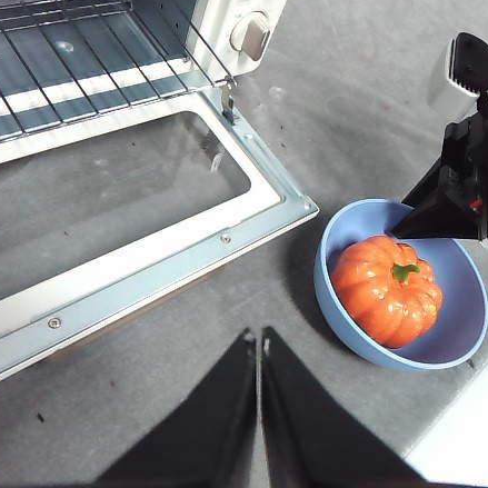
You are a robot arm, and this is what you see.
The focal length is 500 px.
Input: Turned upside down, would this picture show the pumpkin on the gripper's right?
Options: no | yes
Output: no
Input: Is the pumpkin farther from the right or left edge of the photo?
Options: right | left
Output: left
